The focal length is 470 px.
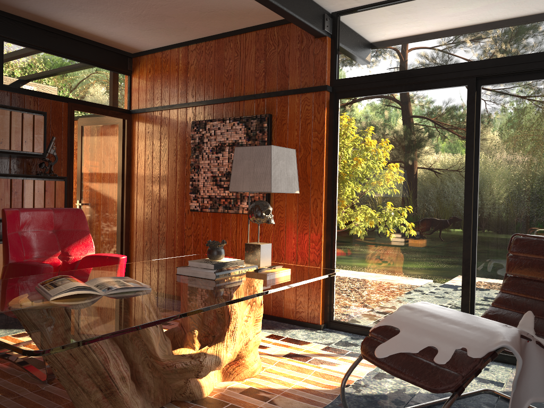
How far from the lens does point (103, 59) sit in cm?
481

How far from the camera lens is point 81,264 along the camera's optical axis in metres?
3.24

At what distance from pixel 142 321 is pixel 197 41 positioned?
3.55 m

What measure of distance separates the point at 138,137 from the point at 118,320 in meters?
3.73

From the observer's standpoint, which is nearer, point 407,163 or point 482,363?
point 482,363

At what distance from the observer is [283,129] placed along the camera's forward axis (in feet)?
13.2

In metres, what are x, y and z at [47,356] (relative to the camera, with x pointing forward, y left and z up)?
(1.84, 0.88, -0.59)

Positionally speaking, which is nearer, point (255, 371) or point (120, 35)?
point (255, 371)

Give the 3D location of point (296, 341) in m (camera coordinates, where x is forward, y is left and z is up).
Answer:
(3.48, -0.18, -1.02)

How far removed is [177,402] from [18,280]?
987mm

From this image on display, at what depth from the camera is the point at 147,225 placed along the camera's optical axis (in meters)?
4.97

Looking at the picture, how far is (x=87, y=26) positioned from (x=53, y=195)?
157 centimetres

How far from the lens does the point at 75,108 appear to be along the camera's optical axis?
15.0ft

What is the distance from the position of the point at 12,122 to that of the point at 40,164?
447 mm

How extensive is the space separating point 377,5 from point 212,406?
305cm

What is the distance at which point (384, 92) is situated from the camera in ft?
11.8

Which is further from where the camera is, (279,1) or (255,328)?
(279,1)

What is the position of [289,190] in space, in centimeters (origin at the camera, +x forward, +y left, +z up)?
(287, -11, 8)

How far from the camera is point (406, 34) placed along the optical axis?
3.51 meters

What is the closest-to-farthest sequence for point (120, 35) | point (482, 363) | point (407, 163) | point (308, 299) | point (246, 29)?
point (482, 363), point (407, 163), point (308, 299), point (246, 29), point (120, 35)

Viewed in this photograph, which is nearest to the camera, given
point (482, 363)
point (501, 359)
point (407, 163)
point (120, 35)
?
point (482, 363)

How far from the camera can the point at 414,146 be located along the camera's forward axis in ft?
11.4

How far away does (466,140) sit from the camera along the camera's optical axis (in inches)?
129
